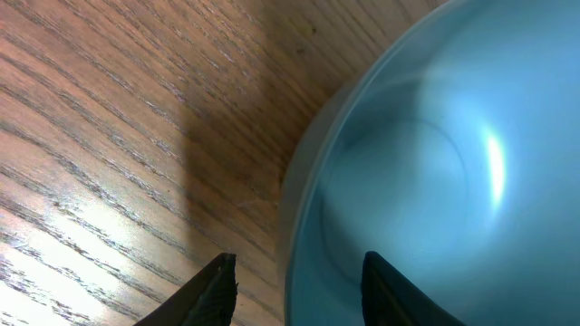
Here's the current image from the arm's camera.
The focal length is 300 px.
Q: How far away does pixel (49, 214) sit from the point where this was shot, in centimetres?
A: About 10.5 centimeters.
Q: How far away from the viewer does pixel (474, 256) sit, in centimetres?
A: Close to 15.9 centimeters.
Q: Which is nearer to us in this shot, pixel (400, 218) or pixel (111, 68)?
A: Pixel (111, 68), it seems.
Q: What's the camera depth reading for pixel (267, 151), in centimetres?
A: Somewhere near 12.9 centimeters.
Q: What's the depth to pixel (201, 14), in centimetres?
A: About 11.3 centimeters.
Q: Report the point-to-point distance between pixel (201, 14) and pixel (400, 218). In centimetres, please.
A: They're about 12.8 centimeters apart.
